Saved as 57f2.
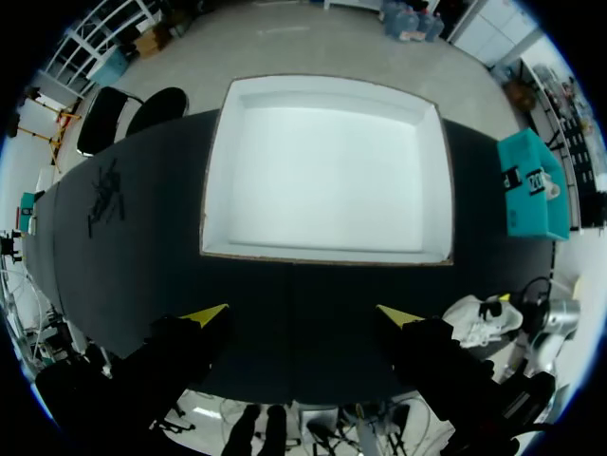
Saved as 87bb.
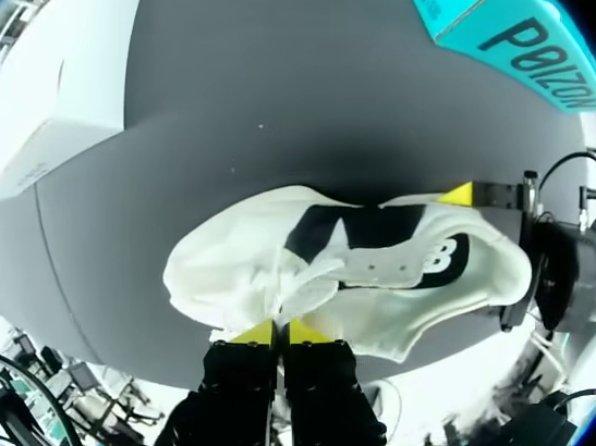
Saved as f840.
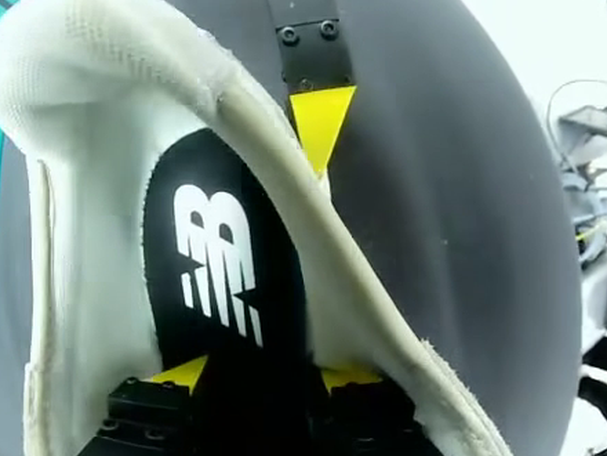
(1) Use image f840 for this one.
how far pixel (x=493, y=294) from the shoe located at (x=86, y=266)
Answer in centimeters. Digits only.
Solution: 19.9
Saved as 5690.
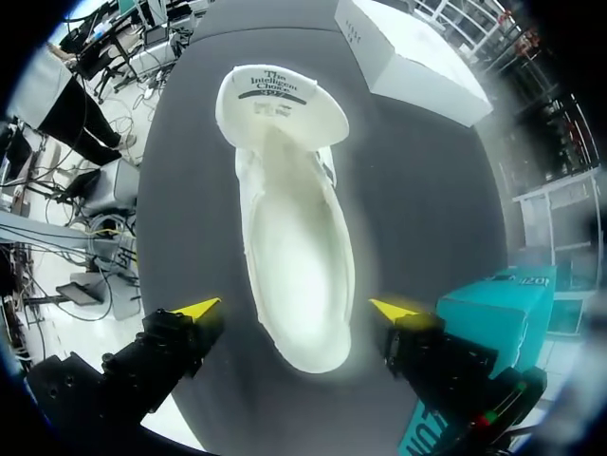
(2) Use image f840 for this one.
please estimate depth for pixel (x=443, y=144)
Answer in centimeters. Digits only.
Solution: 13.4
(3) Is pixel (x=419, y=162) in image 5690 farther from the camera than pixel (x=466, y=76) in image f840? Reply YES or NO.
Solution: YES
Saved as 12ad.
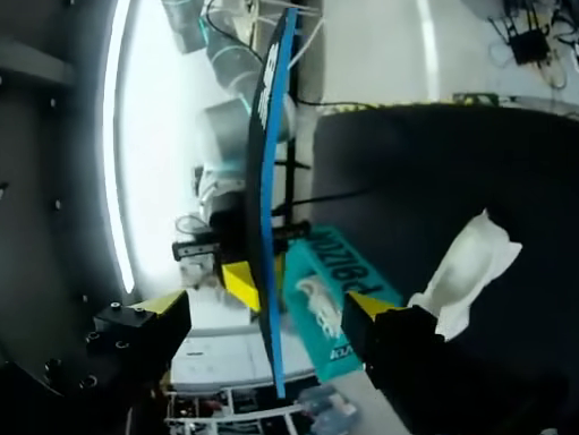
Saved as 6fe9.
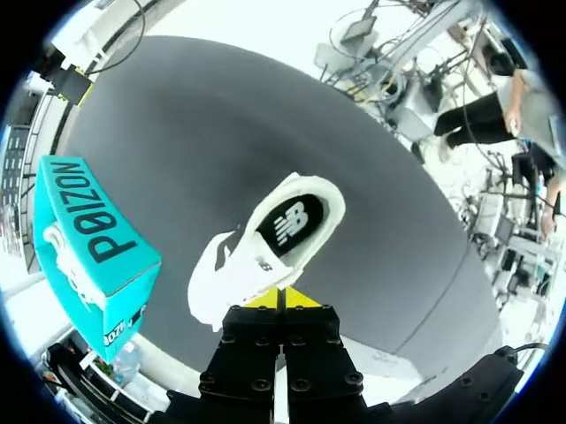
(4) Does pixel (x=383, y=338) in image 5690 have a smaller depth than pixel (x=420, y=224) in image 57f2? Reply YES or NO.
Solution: YES
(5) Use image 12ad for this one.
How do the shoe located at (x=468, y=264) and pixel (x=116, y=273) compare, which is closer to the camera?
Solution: shoe located at (x=468, y=264)
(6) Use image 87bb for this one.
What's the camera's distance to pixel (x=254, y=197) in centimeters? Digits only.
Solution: 19.0
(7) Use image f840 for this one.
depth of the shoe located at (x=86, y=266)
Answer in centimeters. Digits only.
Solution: 10.5
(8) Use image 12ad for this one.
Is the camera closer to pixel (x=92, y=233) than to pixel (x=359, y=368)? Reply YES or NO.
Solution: NO
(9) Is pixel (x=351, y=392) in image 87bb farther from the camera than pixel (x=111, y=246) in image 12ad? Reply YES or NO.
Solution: NO
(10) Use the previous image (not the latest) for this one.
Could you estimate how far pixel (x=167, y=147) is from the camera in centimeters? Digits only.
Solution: 263.7
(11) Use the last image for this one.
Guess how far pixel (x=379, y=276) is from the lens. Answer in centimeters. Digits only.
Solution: 30.4
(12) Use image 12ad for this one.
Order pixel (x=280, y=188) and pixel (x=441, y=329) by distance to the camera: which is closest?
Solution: pixel (x=441, y=329)
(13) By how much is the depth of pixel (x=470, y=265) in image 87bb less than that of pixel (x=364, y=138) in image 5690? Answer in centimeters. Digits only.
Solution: 9.0
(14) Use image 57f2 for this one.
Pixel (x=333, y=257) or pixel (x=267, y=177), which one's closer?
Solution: pixel (x=333, y=257)
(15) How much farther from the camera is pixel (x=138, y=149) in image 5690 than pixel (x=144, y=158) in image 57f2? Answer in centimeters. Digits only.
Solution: 61.1
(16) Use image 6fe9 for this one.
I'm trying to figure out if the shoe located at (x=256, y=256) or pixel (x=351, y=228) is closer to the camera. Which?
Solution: shoe located at (x=256, y=256)
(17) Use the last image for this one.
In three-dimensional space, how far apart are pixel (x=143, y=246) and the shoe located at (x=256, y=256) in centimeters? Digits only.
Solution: 24.0
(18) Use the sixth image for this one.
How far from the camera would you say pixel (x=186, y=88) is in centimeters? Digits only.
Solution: 24.9
